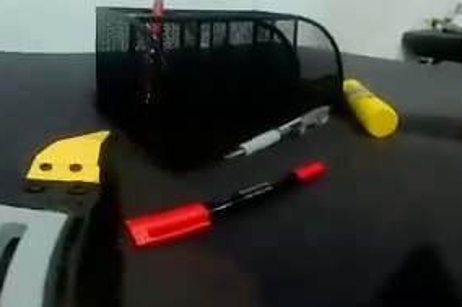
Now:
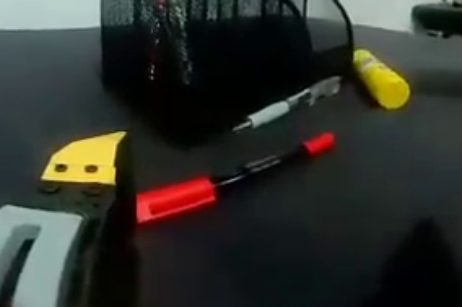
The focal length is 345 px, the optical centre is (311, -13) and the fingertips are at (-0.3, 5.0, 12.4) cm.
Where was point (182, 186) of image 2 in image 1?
[178, 211]
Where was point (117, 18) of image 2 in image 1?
[112, 45]
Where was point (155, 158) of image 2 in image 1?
[149, 182]
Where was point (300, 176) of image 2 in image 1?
[292, 202]
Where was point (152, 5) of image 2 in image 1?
[146, 35]
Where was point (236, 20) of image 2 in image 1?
[228, 49]
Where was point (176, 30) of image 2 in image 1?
[169, 58]
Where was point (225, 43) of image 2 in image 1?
[217, 70]
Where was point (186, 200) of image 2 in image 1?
[181, 225]
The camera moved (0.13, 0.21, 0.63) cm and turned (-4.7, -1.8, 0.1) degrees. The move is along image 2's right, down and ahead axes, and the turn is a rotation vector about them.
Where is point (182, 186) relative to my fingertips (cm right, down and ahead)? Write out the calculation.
Match in image 1: (178, 211)
Lens distortion: too large to triangulate
Estimated depth ≈ 13.6 cm
Right of the camera ≈ -6.1 cm
Down from the camera ≈ 9.5 cm
Offset = (right, down, depth) - fingertips = (-6.1, 9.5, 13.6) - (-0.3, 5.0, 12.4) = (-5.8, 4.5, 1.2) cm
Between the fingers? no
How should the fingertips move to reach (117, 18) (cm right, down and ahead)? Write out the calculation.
Match in image 1: (112, 45)
Lens distortion: too large to triangulate
Estimated depth ≈ 24.8 cm
Right of the camera ≈ -15.7 cm
Down from the camera ≈ 2.6 cm
Offset = (right, down, depth) - fingertips = (-15.7, 2.6, 24.8) - (-0.3, 5.0, 12.4) = (-15.4, -2.4, 12.4) cm
Between the fingers? no
